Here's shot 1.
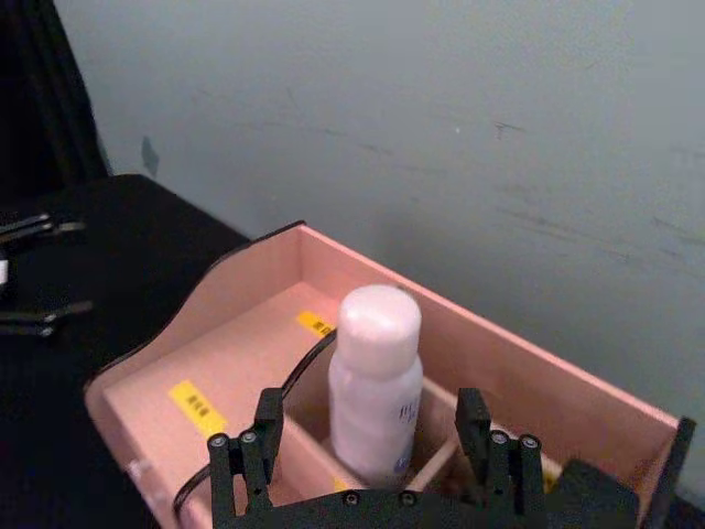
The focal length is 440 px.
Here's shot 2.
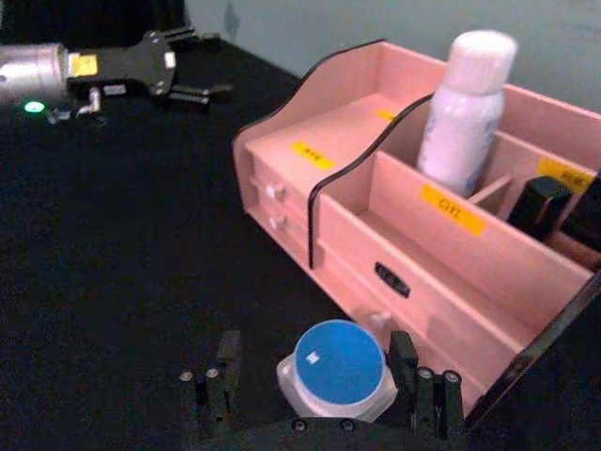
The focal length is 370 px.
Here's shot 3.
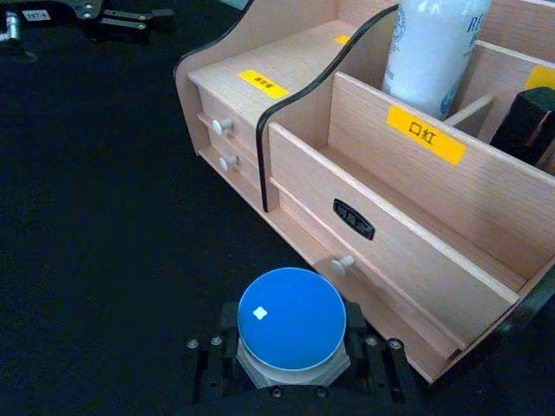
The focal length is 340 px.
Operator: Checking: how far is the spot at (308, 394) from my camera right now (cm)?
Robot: 10.2 cm.
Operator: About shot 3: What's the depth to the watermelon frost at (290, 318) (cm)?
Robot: 16.8 cm.
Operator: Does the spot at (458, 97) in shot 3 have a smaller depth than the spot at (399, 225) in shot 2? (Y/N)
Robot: Y.
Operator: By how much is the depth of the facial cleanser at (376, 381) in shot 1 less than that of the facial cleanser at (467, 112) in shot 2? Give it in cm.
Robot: 4.2 cm.
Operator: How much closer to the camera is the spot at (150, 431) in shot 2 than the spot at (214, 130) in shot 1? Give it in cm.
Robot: 31.3 cm.
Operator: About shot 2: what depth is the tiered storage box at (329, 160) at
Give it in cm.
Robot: 32.0 cm.
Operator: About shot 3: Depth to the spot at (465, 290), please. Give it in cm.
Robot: 14.7 cm.
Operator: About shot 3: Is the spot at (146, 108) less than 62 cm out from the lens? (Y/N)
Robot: Y.
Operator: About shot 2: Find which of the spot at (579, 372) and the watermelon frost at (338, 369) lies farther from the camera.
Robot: The spot at (579, 372).
